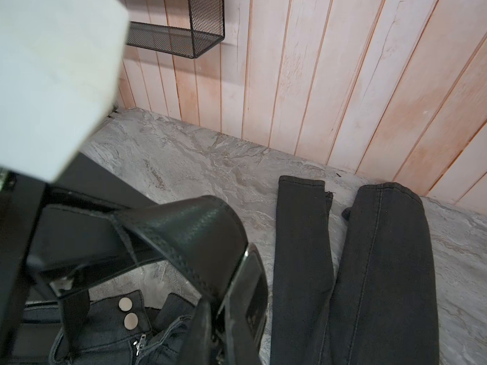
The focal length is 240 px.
Q: Tell me the gap between the fingertips and the trousers at (x=355, y=324).
a) 0.35 metres
b) 0.54 metres
A: a) 0.35 metres
